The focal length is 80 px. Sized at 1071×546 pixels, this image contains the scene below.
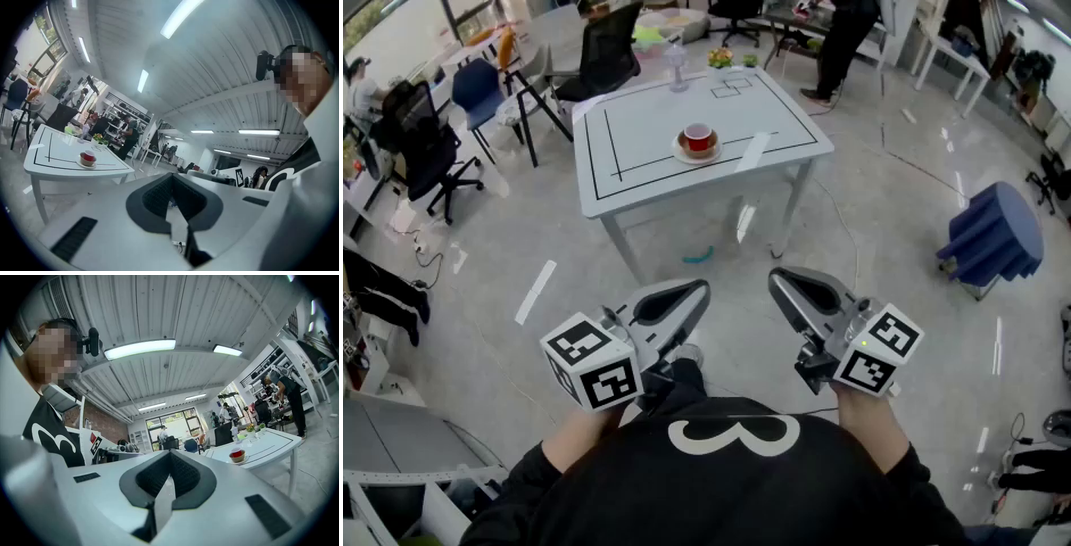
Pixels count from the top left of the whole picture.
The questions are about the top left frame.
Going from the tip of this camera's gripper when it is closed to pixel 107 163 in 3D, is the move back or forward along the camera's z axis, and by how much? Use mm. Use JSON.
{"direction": "forward", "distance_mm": 441}

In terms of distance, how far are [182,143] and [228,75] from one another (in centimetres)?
448.5

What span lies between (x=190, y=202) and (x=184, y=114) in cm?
360.4

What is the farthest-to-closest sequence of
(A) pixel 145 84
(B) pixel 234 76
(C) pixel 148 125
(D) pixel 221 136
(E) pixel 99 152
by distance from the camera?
(C) pixel 148 125 > (D) pixel 221 136 > (A) pixel 145 84 > (B) pixel 234 76 > (E) pixel 99 152

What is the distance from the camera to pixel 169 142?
17.443ft

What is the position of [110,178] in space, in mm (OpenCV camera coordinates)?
(-431, 314, 453)

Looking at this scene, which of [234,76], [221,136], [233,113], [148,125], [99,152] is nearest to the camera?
[99,152]

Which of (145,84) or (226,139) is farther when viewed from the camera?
(226,139)

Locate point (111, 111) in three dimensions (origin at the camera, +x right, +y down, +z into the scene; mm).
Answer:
(-2781, -1103, 3160)

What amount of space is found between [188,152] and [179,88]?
3884mm

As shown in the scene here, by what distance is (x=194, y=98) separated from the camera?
238.5cm

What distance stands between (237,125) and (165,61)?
9.900 ft

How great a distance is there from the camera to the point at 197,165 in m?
4.575

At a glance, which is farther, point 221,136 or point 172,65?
point 221,136

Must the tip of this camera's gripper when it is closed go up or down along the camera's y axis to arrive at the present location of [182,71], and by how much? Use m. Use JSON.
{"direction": "up", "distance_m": 1.605}

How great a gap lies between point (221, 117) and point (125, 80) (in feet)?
12.957

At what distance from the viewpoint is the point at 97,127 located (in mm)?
2332

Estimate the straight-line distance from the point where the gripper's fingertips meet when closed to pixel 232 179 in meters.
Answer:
0.172

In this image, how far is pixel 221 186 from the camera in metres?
0.067

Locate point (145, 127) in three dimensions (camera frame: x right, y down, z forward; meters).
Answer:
(-1.266, -0.396, 3.997)

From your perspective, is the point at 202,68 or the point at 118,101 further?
the point at 118,101

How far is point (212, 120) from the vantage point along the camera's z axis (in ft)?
9.712

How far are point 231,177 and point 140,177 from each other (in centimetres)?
275.6

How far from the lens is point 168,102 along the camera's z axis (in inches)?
124.99

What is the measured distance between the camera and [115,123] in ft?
10.052

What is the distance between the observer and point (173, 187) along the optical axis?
97mm

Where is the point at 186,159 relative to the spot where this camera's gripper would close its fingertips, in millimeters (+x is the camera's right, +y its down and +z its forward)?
(1010, 1511, 4804)
